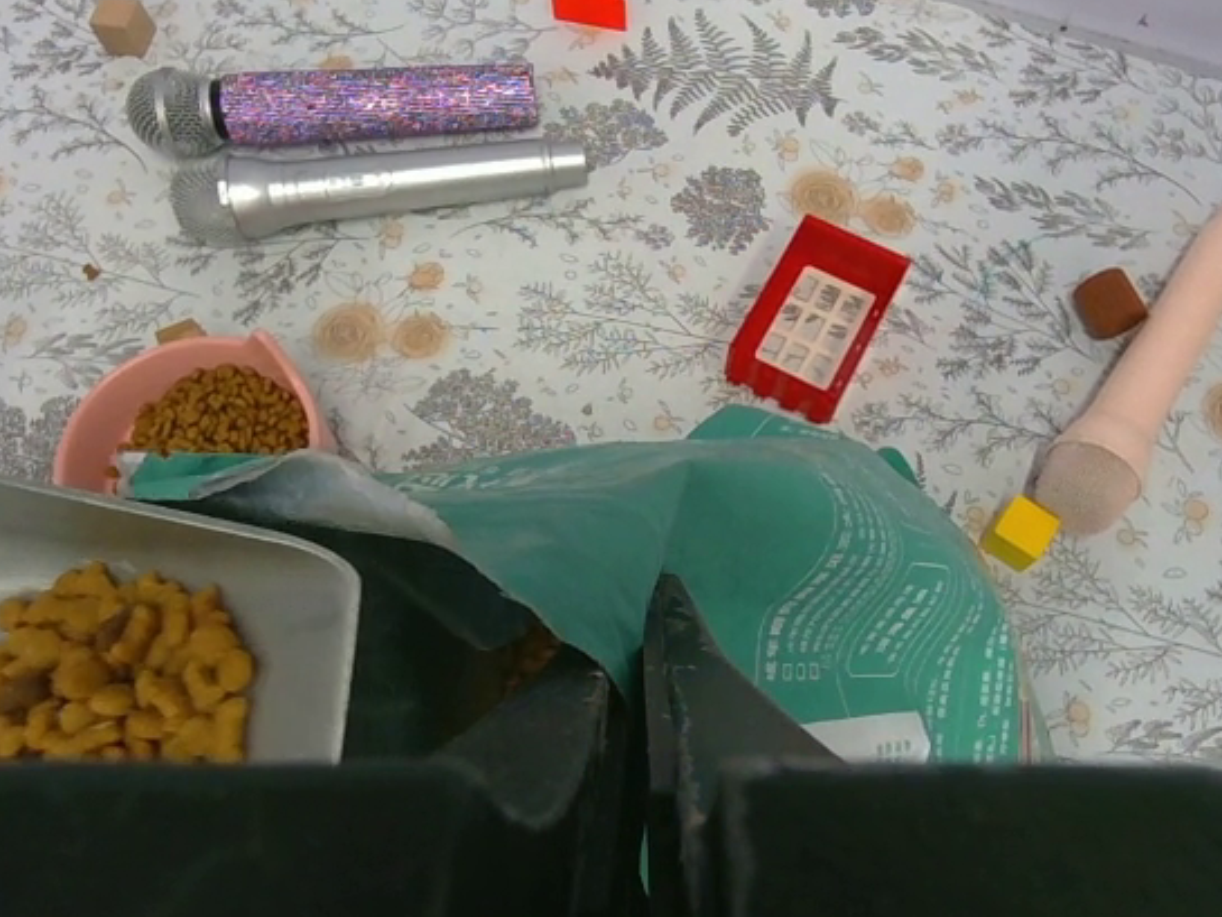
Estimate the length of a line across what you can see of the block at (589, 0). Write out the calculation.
Actual span ≈ 4.6 cm
Edges: (552, 0), (624, 0)
Span in the image = 624 − 552 = 72 px
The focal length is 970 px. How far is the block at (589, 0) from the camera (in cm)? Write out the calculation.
Depth = focal length × actual span ÷ span in the image = 970 × 4.6 ÷ 72 = 62.0 cm
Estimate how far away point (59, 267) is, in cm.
56.5
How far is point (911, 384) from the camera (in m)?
0.536
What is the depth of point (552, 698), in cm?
9.6
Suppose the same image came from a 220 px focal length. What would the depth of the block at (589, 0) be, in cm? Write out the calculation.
Depth = focal length × actual span ÷ span in the image = 220 × 4.6 ÷ 72 = 14.1 cm
